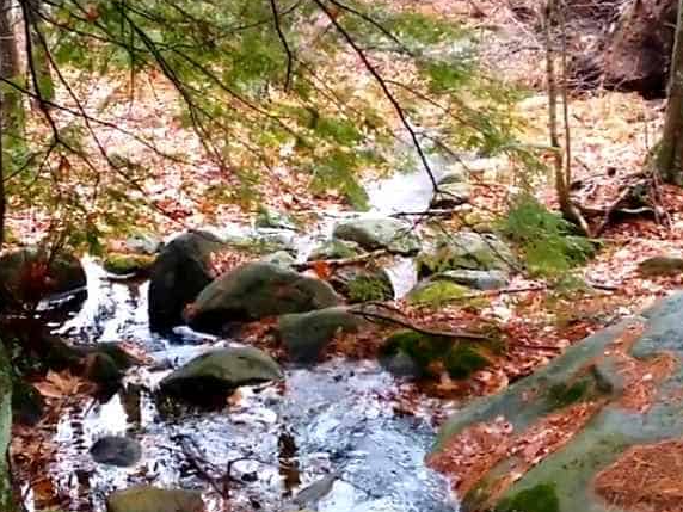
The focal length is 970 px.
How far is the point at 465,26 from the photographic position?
6.97 metres

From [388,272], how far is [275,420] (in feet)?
12.5

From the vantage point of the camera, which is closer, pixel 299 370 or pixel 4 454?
pixel 4 454

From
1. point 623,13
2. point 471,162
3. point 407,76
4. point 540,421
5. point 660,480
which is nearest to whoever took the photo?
point 660,480

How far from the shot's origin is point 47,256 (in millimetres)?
9012

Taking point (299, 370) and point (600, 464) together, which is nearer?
point (600, 464)

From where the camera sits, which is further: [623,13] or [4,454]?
[623,13]

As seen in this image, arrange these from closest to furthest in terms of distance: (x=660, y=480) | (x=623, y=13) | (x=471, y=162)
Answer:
(x=660, y=480) → (x=471, y=162) → (x=623, y=13)

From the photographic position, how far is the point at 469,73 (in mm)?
6692

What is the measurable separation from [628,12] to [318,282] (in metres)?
9.82

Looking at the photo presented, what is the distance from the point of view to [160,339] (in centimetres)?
888

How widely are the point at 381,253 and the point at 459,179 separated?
1754 mm

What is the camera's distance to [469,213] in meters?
8.09

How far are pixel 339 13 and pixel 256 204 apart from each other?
6.21ft

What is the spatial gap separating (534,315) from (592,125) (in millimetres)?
8090

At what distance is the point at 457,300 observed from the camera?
881 cm

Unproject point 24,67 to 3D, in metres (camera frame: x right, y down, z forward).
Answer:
(-4.66, -2.77, 14.10)

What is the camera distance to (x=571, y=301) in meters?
7.90

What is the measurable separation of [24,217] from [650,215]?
22.0 feet

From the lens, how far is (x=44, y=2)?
653cm

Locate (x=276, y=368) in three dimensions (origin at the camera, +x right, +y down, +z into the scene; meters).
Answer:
(-0.52, 0.90, 7.80)

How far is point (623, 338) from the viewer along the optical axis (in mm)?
6147

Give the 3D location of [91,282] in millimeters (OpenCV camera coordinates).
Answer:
(-2721, 283, 10532)
